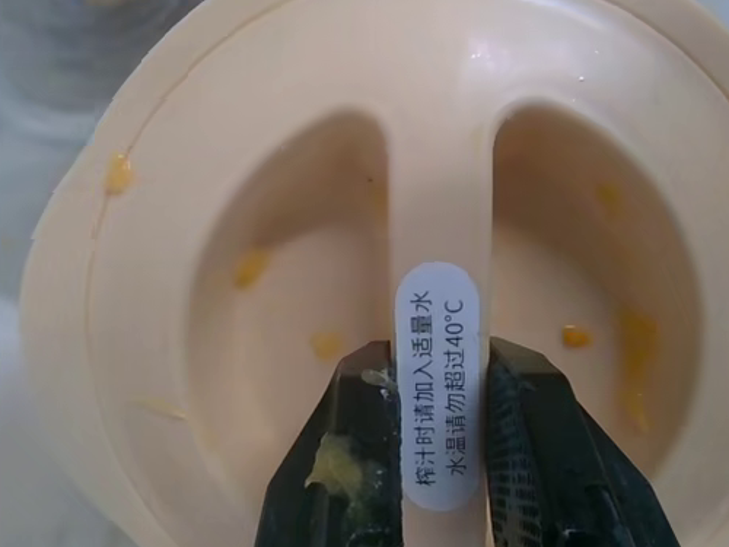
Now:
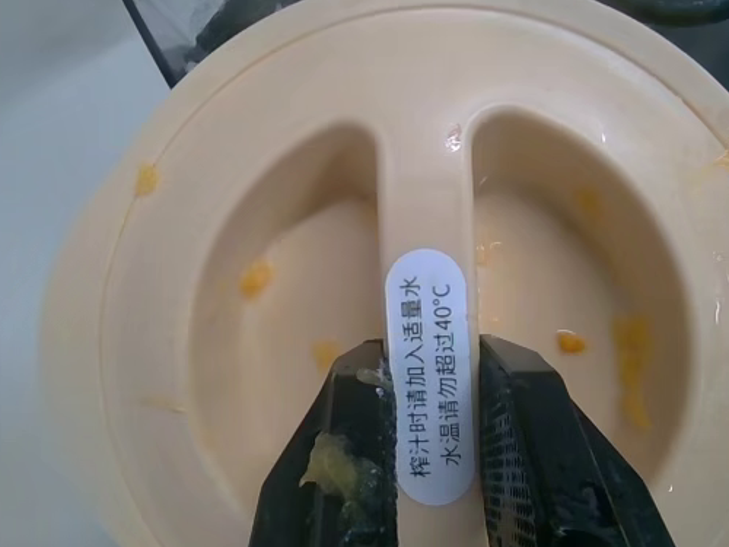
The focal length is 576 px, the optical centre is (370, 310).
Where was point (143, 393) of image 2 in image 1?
moved
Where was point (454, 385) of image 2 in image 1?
moved
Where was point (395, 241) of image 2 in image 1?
moved
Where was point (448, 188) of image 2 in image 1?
moved
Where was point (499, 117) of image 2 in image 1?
moved
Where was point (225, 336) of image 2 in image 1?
moved
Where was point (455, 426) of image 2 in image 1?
moved
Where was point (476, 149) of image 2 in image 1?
moved
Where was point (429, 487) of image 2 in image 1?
moved
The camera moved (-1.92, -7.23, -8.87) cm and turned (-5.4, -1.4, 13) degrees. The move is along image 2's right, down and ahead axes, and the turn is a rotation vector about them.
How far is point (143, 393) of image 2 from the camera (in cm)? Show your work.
In image 1: it moved, so can't triangulate
Estimated depth: about 10.5 cm
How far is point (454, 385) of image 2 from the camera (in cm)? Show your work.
In image 1: it moved, so can't triangulate
Estimated depth: about 9.3 cm
